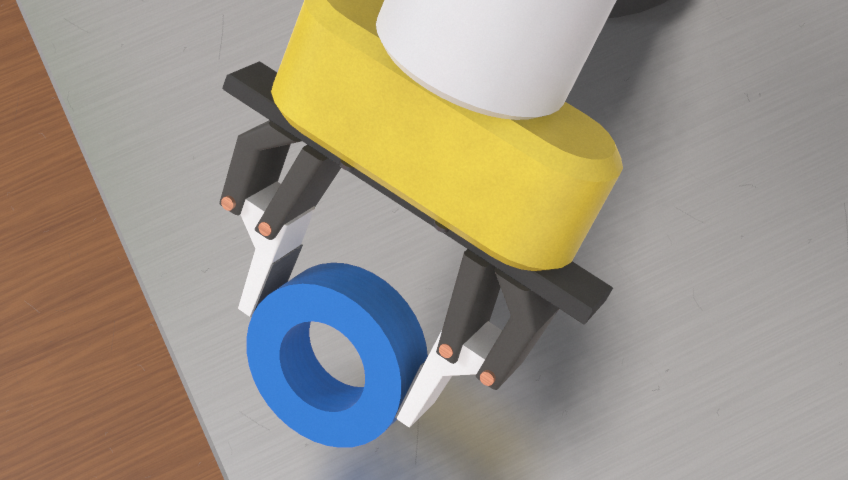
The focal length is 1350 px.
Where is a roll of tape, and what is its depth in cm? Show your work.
Position in the image: (301, 373)
Endpoints: (275, 291), (396, 413)
Span in pixels = √((396 - 275)² + (413 - 291)²) = 172 px
Real span ≈ 5.5 cm
Distance from the camera = focal length × real span / span in pixels = 1350 × 5.5 / 172 = 43.2 cm
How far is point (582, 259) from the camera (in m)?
0.611
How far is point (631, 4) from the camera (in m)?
0.640
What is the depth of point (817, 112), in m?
0.634
